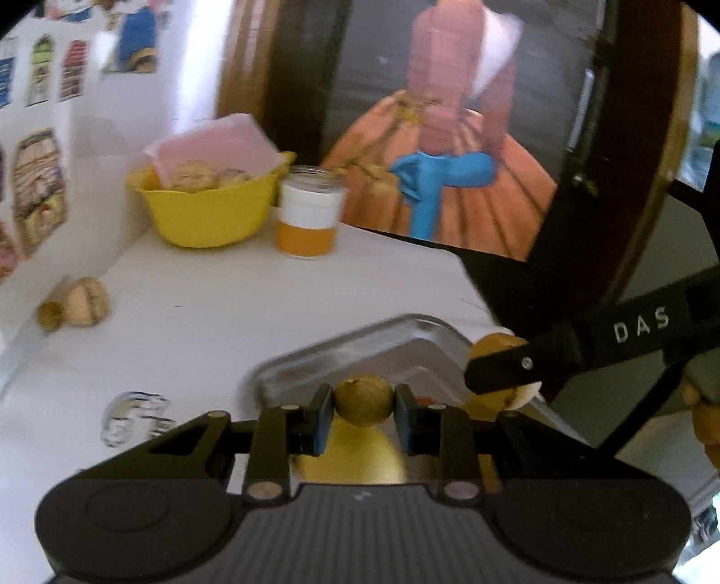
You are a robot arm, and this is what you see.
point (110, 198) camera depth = 30.8cm
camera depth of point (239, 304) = 32.1cm
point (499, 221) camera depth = 79.4cm
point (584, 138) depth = 66.8cm
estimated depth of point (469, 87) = 61.6cm
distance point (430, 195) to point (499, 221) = 20.1cm
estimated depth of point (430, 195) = 75.4cm
